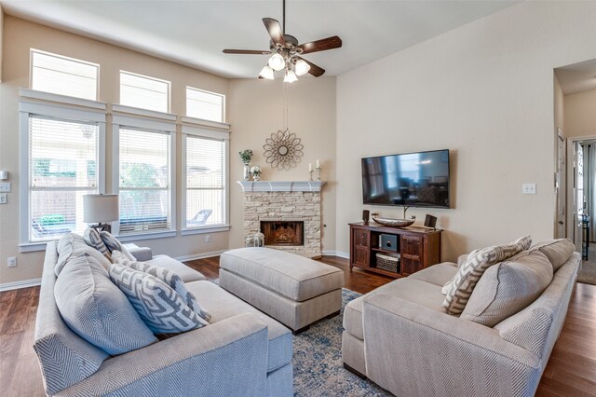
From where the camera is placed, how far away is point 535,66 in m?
3.11

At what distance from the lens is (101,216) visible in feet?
10.0

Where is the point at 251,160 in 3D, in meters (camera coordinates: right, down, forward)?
(-0.86, -0.70, 5.23)

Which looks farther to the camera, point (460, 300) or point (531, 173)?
point (531, 173)

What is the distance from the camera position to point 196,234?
4.94m

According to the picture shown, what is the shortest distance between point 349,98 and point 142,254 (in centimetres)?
403

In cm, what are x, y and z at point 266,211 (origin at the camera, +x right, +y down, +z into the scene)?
(-57, 23, 516)

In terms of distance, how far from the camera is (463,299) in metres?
1.53

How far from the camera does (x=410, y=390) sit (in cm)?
146

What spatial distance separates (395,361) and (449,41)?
158 inches

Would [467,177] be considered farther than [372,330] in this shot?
Yes

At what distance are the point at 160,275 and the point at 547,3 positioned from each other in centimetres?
446

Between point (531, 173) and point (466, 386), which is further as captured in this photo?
point (531, 173)

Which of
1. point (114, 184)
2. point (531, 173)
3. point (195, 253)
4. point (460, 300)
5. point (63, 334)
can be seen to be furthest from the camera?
point (195, 253)

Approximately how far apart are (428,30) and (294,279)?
3658mm

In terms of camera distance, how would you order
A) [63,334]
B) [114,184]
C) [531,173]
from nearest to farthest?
[63,334], [531,173], [114,184]

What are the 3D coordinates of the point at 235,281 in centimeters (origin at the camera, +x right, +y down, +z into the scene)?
(-66, 87, 293)

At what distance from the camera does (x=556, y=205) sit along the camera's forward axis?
3191 millimetres

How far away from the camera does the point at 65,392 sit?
0.87 m

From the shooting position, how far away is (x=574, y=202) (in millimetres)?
4211

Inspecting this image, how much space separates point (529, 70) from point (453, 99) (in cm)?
79

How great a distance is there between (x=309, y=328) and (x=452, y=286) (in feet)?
4.21

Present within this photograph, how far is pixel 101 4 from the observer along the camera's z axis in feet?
10.4
